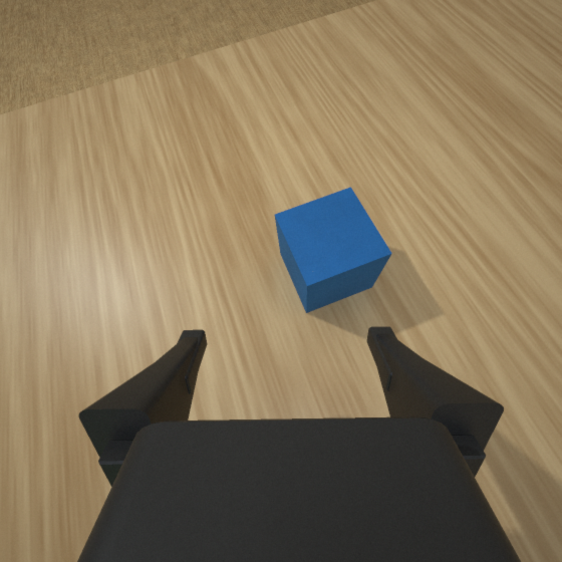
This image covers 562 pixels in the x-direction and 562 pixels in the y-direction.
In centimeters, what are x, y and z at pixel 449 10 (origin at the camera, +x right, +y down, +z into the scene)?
(18.5, -29.7, 32.0)

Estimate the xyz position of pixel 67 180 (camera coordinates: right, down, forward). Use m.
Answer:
(-0.191, -0.090, 0.261)

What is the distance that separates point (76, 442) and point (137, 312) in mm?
84

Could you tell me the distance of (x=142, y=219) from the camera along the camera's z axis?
23.8cm

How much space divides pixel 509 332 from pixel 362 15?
365mm

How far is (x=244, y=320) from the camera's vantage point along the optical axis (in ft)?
0.65

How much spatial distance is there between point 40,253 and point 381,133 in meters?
0.30

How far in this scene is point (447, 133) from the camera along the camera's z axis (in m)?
0.25

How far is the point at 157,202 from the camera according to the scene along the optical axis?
9.61 inches

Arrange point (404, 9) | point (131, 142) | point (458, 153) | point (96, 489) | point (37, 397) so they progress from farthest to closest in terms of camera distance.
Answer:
point (404, 9) → point (131, 142) → point (458, 153) → point (37, 397) → point (96, 489)

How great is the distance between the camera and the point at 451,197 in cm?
22.6

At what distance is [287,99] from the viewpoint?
0.28 metres

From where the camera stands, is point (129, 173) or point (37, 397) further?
point (129, 173)

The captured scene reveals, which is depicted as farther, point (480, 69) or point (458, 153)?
point (480, 69)

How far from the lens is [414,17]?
1.049 ft

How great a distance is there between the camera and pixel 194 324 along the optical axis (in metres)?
0.20

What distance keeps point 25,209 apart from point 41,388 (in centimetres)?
15.9
